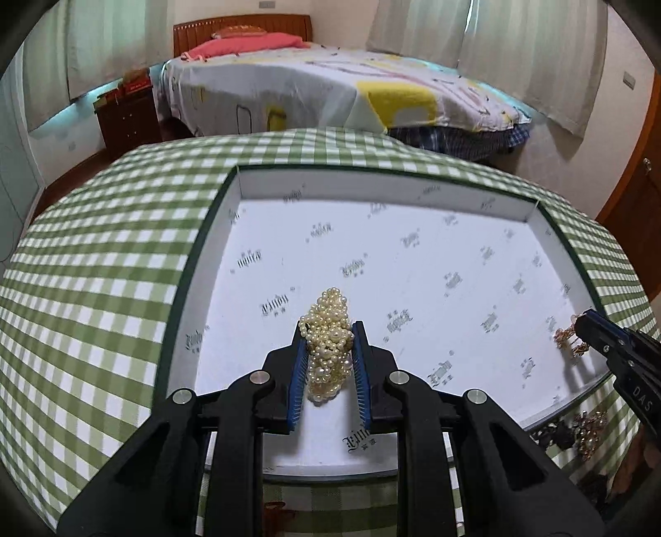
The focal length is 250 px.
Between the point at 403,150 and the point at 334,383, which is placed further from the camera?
the point at 403,150

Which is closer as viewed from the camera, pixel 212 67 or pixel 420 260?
pixel 420 260

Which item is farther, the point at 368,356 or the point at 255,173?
the point at 255,173

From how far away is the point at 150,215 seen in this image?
0.645 ft

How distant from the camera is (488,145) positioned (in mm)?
788

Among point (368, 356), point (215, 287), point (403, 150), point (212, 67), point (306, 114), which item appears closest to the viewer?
point (368, 356)

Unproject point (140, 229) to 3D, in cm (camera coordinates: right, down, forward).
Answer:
(-17.5, -3.4, 18.4)

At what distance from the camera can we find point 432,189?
0.215 metres

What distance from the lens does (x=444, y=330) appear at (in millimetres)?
148

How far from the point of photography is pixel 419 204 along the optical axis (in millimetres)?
225

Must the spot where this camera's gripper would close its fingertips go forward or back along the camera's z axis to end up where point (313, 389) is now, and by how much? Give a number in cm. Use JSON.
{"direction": "back", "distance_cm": 2.1}

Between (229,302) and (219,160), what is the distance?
7.42 inches

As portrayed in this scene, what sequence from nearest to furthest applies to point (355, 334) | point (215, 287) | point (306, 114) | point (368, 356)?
point (368, 356) → point (355, 334) → point (215, 287) → point (306, 114)

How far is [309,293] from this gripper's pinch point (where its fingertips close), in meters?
0.035

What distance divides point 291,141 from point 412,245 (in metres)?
0.208

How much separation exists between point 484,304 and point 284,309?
14.2 cm

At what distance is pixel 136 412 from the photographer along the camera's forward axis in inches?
3.76

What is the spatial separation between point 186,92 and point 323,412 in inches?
55.16

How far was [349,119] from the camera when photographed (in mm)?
357

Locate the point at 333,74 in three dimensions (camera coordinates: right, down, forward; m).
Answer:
(0.005, -0.344, 0.363)

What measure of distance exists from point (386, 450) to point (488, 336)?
0.102 m

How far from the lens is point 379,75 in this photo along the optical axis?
0.431m

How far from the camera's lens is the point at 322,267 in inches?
6.75

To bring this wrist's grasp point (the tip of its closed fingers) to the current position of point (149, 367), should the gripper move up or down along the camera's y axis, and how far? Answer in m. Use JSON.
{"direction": "down", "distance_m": 0.026}

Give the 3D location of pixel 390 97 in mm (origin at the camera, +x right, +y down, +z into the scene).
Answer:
(101, -288, 356)

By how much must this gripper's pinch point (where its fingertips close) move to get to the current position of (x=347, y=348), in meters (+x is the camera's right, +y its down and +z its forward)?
(0.008, 0.002, -0.020)

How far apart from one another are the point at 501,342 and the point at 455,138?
2.051 ft
